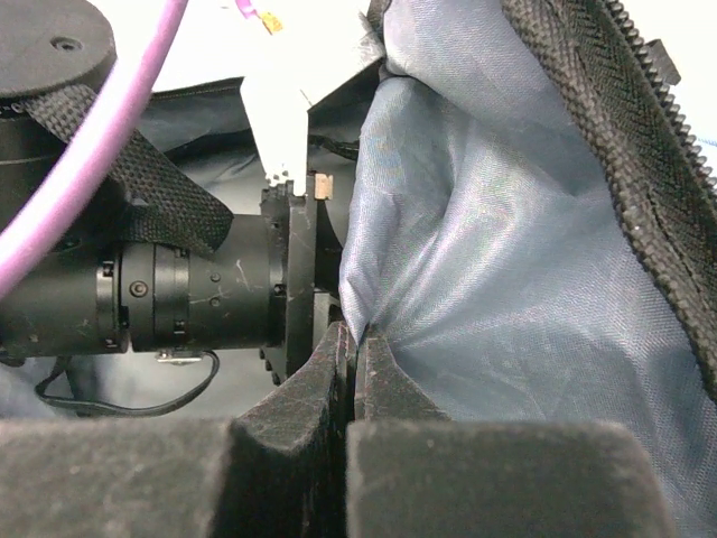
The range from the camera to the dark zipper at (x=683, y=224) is 9.9 cm.
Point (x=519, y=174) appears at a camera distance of 15.5 cm.
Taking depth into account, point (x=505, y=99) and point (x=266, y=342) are 12.0 cm apart.
